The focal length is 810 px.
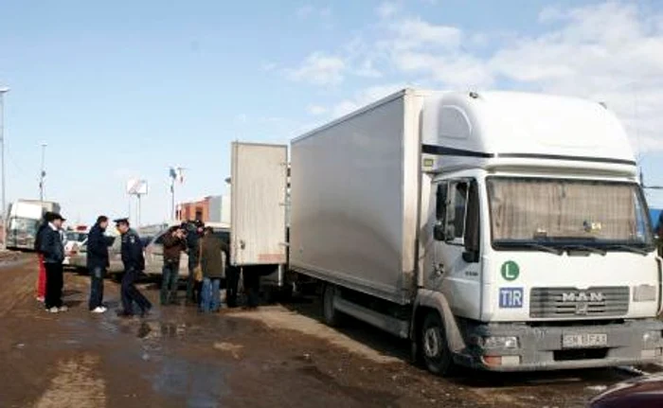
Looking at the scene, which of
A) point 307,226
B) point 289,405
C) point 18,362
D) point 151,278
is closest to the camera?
point 289,405

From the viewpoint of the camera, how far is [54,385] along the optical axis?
29.0 feet

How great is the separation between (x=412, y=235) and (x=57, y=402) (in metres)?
4.61

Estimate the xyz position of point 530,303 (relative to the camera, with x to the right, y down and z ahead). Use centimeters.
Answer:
(216, 108, 871)

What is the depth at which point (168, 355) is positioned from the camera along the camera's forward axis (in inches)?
437

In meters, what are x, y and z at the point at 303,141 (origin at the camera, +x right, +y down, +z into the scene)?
(-0.54, -1.20, 15.51)

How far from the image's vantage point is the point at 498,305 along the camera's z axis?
8.63 m

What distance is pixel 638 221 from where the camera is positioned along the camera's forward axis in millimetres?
9305

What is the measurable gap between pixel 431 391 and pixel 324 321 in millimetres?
6239

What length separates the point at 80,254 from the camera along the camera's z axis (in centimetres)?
2595

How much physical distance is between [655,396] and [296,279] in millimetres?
13016

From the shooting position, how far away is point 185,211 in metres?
38.9

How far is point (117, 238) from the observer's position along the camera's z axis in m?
24.0

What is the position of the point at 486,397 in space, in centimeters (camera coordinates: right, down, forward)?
(164, 205, 854)

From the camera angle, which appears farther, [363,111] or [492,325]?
[363,111]

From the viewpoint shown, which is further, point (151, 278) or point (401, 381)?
point (151, 278)

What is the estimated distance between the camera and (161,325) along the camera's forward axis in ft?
47.3

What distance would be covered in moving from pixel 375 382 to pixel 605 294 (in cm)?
277

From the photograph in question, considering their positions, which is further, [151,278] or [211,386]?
[151,278]

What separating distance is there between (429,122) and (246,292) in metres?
8.89

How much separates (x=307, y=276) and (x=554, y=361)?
790 cm

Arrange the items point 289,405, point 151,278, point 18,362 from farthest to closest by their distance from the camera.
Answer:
1. point 151,278
2. point 18,362
3. point 289,405

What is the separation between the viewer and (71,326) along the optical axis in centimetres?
1395
